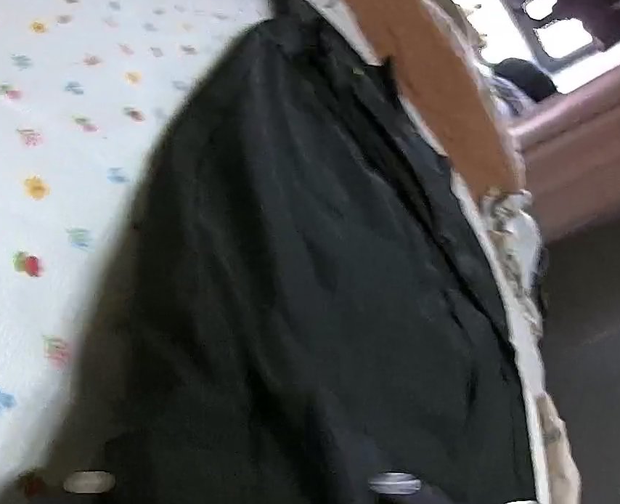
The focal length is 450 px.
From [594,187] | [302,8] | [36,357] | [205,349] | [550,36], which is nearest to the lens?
[36,357]

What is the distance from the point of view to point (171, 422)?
10.0cm

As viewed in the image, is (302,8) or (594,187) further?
(594,187)

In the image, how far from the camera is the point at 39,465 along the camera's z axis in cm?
7.9

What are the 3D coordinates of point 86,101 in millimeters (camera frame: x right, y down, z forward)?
(-79, -57, 141)

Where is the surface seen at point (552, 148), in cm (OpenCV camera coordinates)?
(108.9, -46.2, 173.9)

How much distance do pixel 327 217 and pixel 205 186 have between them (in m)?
0.100

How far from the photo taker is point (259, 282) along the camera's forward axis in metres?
0.156

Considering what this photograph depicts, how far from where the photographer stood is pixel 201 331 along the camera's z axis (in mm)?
121

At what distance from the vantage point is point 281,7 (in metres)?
0.432

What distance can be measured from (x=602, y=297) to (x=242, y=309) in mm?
2213

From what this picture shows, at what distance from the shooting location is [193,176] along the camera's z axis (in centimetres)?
16.1

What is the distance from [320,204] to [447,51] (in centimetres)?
84.7

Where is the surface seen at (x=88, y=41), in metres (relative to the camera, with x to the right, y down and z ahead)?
(-0.089, -0.091, 0.156)

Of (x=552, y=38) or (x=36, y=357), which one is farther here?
(x=552, y=38)

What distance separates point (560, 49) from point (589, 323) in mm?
1623

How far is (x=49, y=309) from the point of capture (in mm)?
98

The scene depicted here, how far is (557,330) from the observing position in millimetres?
1881

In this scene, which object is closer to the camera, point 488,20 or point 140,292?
point 140,292

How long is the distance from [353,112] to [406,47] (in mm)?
587

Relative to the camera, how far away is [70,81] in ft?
0.452

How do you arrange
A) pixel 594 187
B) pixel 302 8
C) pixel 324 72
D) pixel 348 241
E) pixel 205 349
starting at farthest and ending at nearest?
pixel 594 187, pixel 302 8, pixel 324 72, pixel 348 241, pixel 205 349

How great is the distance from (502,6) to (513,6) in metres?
0.206
